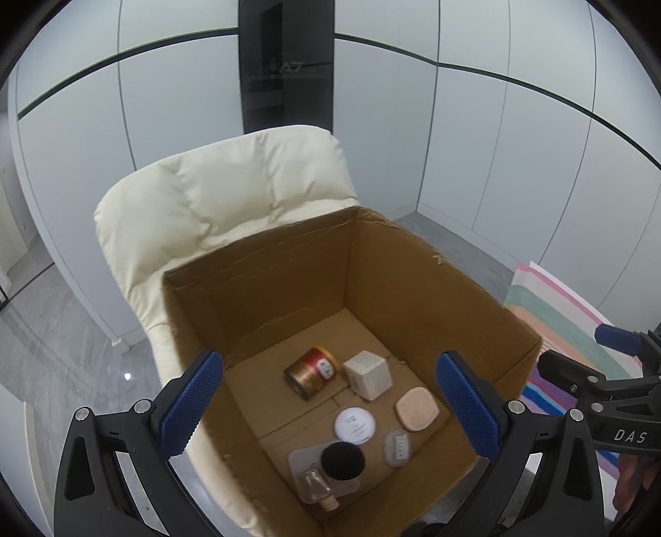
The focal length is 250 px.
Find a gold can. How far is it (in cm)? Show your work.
Pixel: (317, 366)
Edges: (300, 357), (324, 386)
Span in the image = √((324 − 300)² + (386 − 357)²) = 38 px
True span ≈ 5.3 cm
Distance from the camera = focal length × true span ÷ span in the image = 250 × 5.3 ÷ 38 = 34.9 cm
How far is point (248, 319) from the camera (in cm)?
35.8
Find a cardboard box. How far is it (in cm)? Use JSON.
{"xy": [347, 282], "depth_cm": 44.5}
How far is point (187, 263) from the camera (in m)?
0.239
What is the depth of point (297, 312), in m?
0.415
